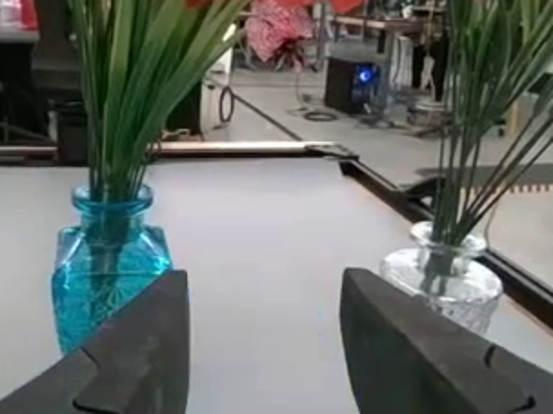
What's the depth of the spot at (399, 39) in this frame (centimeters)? about 506.5 cm
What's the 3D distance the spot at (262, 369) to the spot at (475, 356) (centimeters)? about 32.9 cm
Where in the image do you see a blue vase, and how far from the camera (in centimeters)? (106, 284), 31.4 cm
